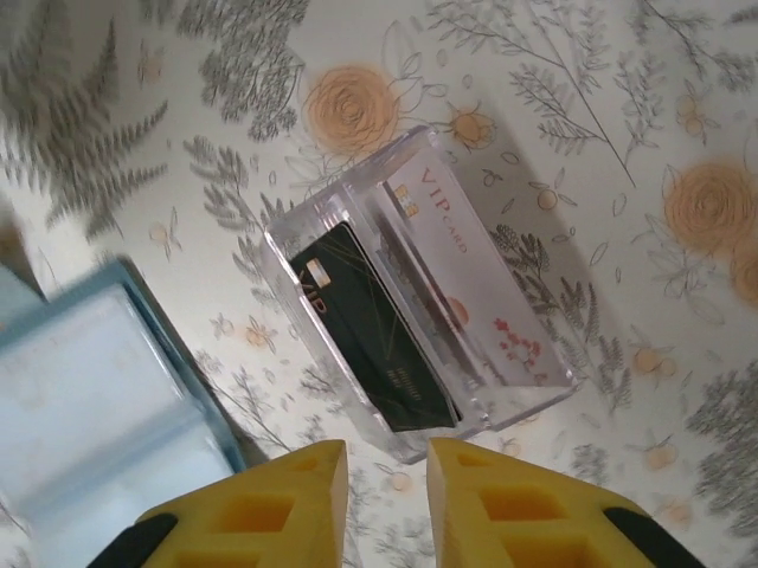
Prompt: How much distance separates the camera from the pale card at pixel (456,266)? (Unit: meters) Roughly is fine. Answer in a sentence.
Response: Measured from the camera, the pale card at pixel (456,266) is 0.16 meters away.

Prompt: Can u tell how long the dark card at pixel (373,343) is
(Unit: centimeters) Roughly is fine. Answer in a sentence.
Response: The longest side of the dark card at pixel (373,343) is approximately 9 centimeters.

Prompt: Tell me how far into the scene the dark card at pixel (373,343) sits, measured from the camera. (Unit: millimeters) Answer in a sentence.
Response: Looking through the camera, the dark card at pixel (373,343) is about 180 millimeters away.

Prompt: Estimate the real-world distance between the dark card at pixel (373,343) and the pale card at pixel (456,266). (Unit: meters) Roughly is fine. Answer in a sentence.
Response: Measured point to point, the dark card at pixel (373,343) and the pale card at pixel (456,266) are 0.05 meters apart.

